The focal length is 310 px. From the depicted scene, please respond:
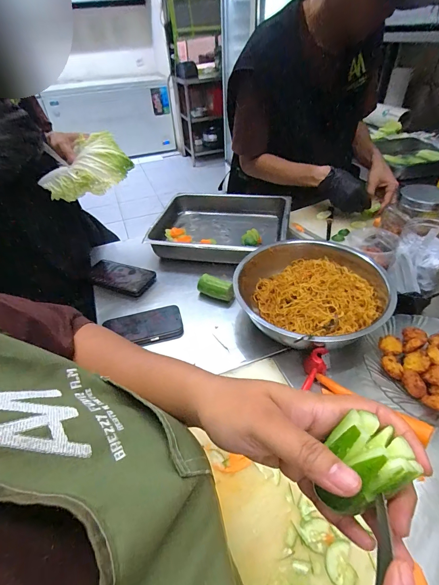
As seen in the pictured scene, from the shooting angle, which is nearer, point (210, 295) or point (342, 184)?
point (210, 295)

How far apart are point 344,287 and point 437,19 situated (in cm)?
111.3

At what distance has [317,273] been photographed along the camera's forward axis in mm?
586

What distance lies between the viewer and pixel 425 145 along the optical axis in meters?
1.11

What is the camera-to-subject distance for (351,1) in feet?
2.21

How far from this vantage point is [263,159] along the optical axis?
87.3 centimetres

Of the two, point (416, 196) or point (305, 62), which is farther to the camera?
point (305, 62)

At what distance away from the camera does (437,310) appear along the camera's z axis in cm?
61.0

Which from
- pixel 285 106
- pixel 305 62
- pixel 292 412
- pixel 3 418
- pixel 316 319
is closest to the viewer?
pixel 3 418

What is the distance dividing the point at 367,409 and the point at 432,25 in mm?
1435

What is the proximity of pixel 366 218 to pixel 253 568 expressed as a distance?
0.76 meters

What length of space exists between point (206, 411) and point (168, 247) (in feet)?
1.80

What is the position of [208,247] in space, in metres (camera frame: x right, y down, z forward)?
(-0.025, -0.101, 0.683)

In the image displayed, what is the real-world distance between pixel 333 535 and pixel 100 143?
0.69 meters

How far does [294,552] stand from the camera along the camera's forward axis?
1.082 ft

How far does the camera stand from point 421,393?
0.43 meters

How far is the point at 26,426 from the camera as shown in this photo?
0.517 feet

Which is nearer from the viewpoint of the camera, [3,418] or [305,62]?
[3,418]

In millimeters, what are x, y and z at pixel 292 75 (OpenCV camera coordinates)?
(198, -589, 833)

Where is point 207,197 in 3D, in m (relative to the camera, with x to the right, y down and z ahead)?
(-0.035, -0.279, 0.901)

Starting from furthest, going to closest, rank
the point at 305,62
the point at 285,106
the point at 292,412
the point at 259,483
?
the point at 285,106 > the point at 305,62 > the point at 259,483 > the point at 292,412

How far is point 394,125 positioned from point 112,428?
5.275ft

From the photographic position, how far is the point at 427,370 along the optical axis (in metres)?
0.45
